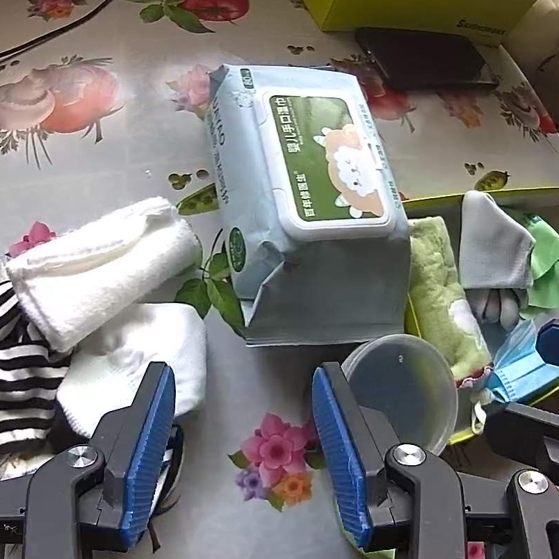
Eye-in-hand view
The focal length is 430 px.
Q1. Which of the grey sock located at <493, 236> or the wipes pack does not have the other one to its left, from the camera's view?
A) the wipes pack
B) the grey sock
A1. A

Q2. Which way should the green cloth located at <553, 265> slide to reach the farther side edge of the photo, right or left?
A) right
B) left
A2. B

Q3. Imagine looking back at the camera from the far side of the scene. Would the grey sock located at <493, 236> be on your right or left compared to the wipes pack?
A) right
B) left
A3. B

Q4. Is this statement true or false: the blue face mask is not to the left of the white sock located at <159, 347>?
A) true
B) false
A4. A

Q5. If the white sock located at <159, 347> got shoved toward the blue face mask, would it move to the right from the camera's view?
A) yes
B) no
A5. A

